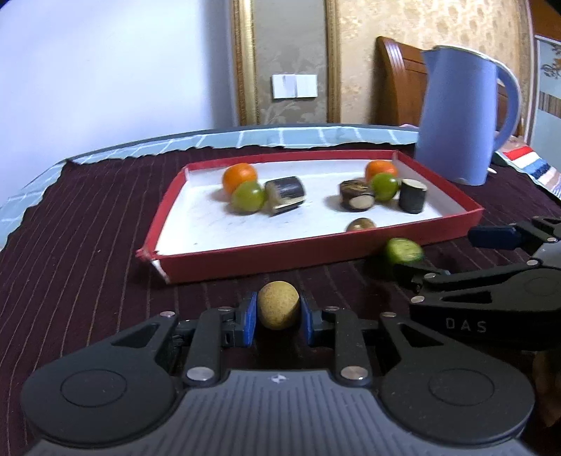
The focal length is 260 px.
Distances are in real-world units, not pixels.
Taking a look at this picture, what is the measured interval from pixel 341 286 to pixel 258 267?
0.213 ft

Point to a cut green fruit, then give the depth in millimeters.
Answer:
(403, 251), 185 millimeters

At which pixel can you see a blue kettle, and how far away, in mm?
[459,119], 312 mm

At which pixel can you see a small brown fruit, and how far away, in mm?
[361,225], 209 mm

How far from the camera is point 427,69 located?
328 mm

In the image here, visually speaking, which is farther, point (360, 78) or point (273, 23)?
point (360, 78)

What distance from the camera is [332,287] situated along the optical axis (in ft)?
0.63

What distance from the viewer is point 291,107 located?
88.8 cm

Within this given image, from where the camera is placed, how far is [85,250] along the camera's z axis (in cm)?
23.6

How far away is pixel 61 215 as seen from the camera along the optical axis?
0.31m

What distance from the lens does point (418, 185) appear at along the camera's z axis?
259 millimetres

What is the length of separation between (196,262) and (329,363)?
0.11m

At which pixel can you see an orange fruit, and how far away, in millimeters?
[239, 176], 287 millimeters

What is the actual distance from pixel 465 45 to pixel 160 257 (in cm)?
193.5

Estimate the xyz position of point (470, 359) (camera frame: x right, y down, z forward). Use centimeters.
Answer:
(5.5, 3.7, 5.4)

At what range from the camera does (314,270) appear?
0.21 meters

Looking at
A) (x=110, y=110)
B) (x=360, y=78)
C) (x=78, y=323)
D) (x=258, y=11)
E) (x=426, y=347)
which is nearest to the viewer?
(x=426, y=347)

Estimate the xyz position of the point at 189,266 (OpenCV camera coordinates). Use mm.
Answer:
(-63, 24, 179)

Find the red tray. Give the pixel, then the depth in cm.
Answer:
(316, 251), 19.5 cm

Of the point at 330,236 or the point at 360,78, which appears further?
the point at 360,78

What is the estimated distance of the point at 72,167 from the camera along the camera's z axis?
48.6 centimetres

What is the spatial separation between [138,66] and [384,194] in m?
0.93

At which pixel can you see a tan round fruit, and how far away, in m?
(279, 305), 0.139 m
